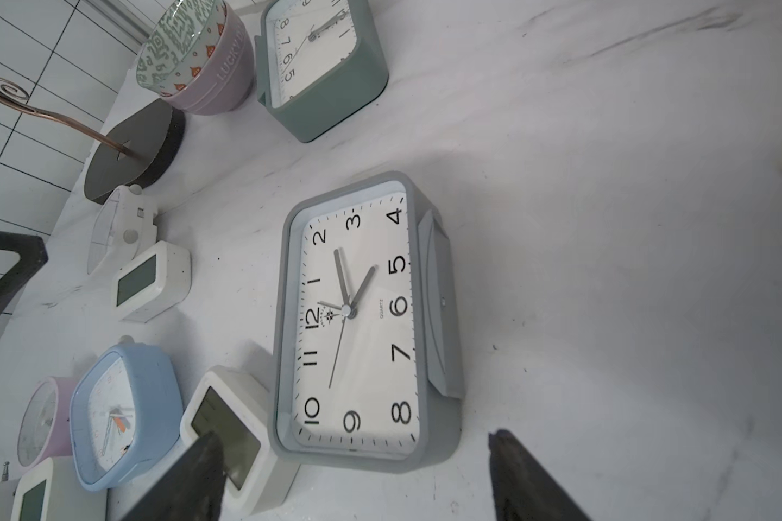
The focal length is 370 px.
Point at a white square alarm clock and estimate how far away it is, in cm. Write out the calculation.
Position in the image: (226, 410)
Edge pixels: (201, 380), (282, 501)
Size in pixels = √((282 - 201)² + (501 - 380)²) = 146 px
Physical size ≈ 9.2 cm
Depth = focal length · physical size / size in pixels = 370 · 9.2 / 146 = 23.3 cm
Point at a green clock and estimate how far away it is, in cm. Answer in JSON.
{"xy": [317, 50], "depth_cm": 30.1}
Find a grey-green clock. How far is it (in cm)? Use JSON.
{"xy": [367, 389], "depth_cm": 19.1}
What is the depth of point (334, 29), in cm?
30.0
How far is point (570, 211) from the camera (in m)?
0.194
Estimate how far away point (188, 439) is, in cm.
24.8
